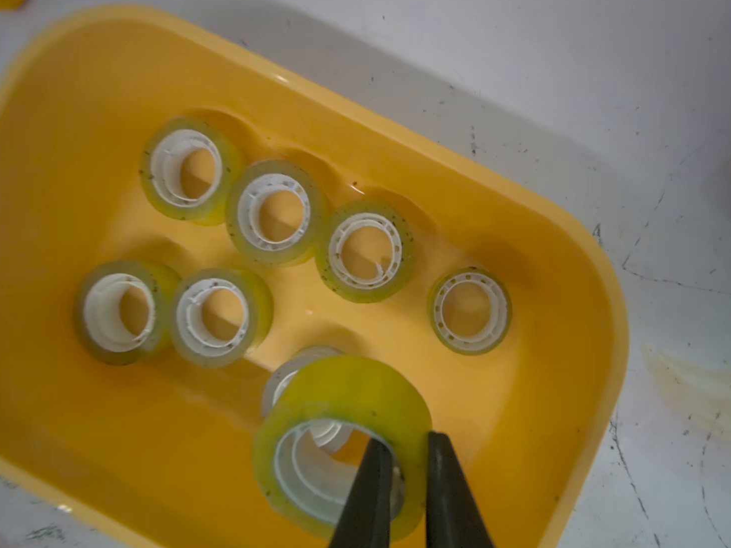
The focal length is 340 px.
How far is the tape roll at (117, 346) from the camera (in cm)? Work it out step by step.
True span ≈ 4.8 cm
Edge pixels: (75, 304), (171, 320)
Span in pixels = sqrt((171 - 75)^2 + (320 - 304)^2) = 97 px
Distance = focal length * true span / span in pixels = 340 * 4.8 / 97 = 16.8 cm
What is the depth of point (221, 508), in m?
0.139
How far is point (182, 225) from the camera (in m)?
0.187
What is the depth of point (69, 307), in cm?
16.9
